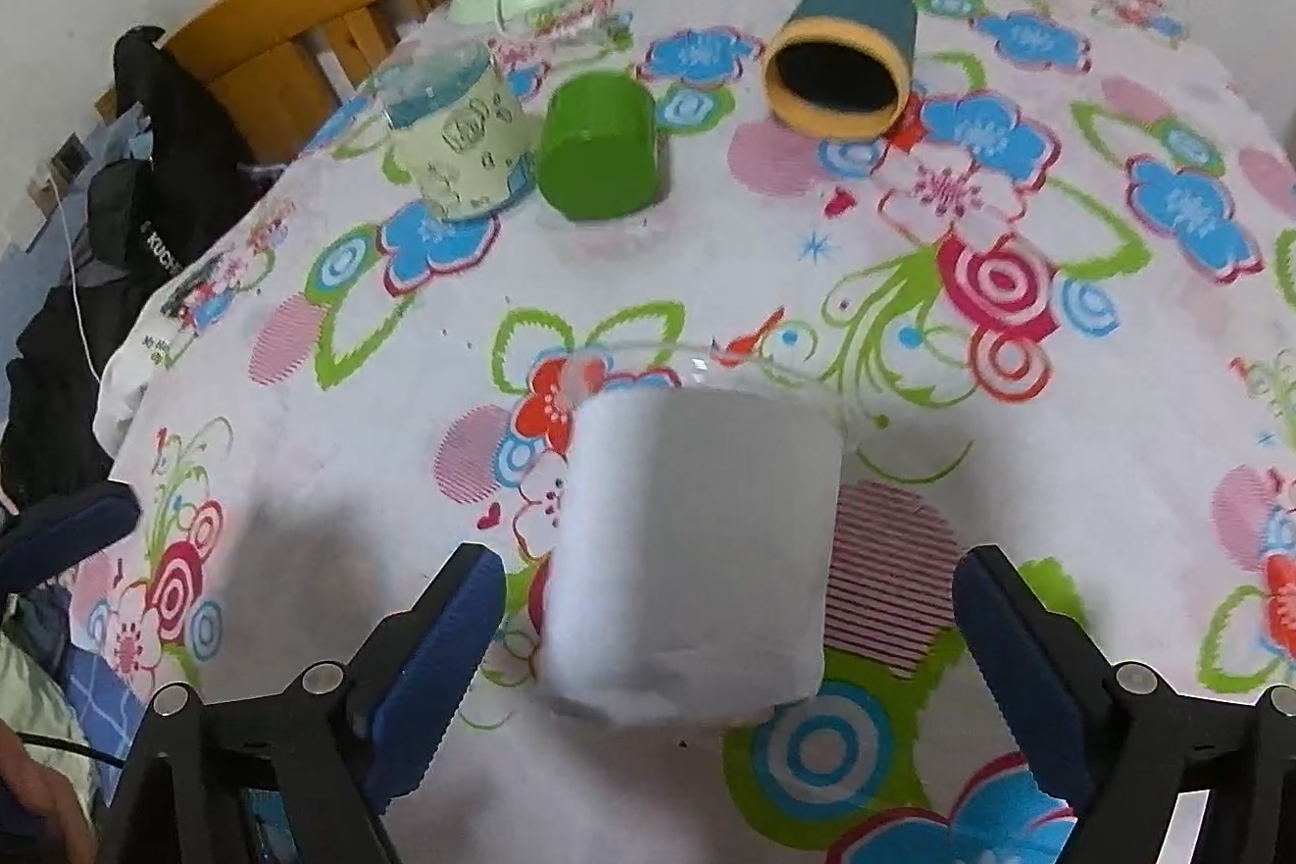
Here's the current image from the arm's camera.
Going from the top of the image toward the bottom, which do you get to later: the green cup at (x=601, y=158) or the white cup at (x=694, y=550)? the white cup
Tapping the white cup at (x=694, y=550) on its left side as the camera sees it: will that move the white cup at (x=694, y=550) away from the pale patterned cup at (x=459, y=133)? yes
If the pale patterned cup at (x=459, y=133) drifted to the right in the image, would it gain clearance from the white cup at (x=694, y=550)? no
